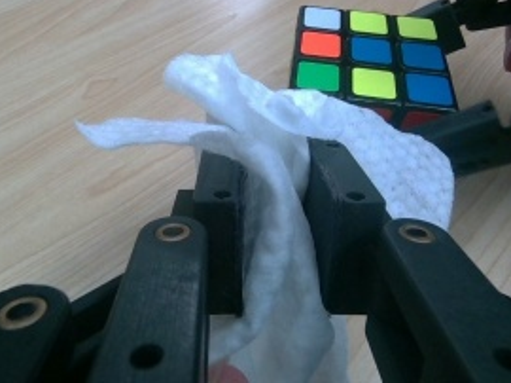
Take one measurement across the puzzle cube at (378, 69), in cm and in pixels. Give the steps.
True span: about 5.3 cm
Edge pixels: (294, 59), (448, 78)
Span in pixels = sqrt((448 - 294)^2 + (78 - 59)^2) = 155 px
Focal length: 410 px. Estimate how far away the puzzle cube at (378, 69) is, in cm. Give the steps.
Depth = focal length * true span / span in pixels = 410 * 5.3 / 155 = 14.0 cm
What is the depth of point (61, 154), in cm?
19.2
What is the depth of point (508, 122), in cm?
20.8
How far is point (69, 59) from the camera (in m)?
0.236
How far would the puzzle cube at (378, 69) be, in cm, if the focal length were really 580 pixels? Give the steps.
Depth = focal length * true span / span in pixels = 580 * 5.3 / 155 = 19.8 cm
